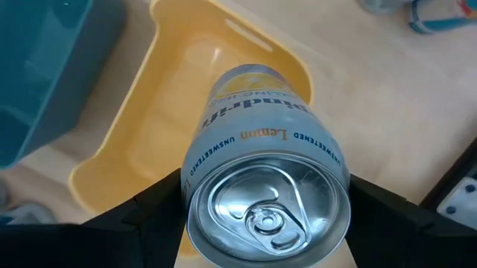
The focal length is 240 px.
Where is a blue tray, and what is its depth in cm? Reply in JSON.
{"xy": [60, 33], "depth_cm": 25.0}
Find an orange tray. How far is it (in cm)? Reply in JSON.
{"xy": [206, 42], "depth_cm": 24.7}
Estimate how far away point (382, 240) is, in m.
0.073
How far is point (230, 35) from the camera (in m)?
0.214
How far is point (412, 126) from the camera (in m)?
0.270
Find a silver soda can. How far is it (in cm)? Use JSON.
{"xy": [265, 175], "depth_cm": 7.4}
